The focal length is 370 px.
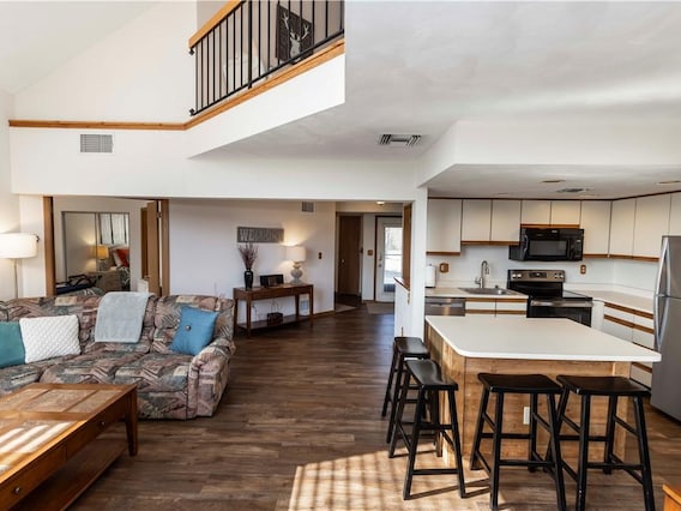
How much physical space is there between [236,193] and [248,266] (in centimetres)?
200

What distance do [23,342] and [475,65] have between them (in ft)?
13.1

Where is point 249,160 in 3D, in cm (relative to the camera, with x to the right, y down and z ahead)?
(-97, -102, 393)

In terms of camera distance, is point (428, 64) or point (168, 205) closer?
point (428, 64)

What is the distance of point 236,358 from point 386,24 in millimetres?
4086

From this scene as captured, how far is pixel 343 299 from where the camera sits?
8.74 meters

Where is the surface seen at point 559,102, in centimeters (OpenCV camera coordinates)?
(124, -87, 212)

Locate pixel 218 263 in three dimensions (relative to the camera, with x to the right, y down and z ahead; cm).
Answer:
(-188, 12, 568)

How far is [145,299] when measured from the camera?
3702 mm

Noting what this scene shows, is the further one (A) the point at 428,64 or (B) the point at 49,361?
(B) the point at 49,361

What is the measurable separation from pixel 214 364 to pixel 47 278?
2525mm

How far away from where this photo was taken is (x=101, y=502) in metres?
2.11

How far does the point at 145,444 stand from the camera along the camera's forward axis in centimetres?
267

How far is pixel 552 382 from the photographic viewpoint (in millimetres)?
2244

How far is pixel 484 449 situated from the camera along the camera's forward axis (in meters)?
2.58

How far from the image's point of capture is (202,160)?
391 centimetres

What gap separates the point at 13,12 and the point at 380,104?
135 inches

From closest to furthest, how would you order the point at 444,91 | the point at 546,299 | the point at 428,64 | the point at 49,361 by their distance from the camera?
the point at 428,64, the point at 444,91, the point at 49,361, the point at 546,299

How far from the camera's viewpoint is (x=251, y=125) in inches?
114

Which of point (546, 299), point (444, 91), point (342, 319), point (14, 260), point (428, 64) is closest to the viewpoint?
point (428, 64)

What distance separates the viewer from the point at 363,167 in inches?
158

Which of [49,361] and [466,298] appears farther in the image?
[466,298]

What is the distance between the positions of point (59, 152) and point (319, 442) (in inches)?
152
